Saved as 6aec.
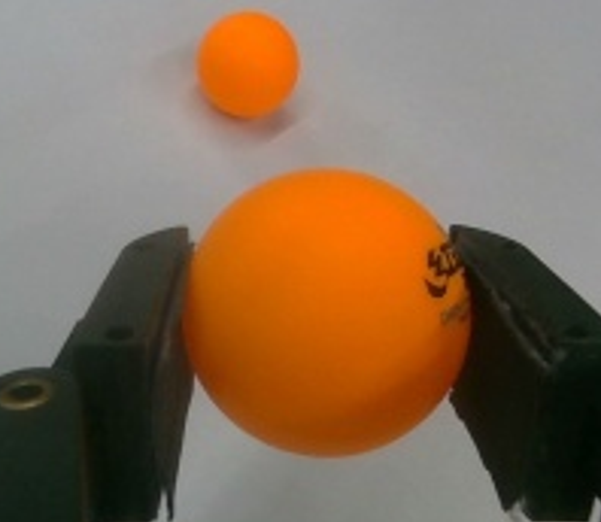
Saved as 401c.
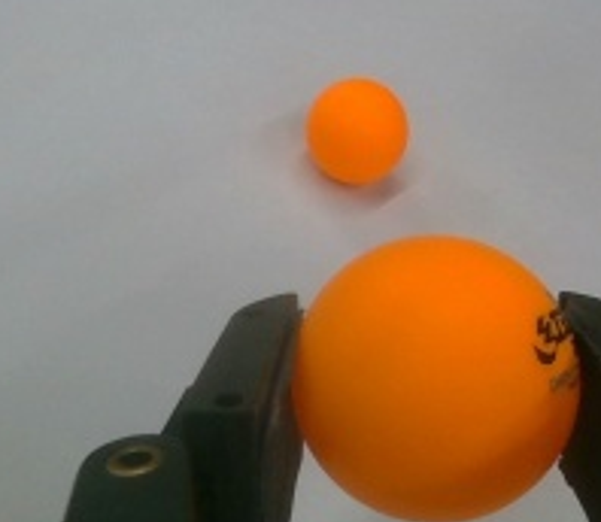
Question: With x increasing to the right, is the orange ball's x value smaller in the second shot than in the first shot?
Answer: No.

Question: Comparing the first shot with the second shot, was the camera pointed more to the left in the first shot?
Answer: No.

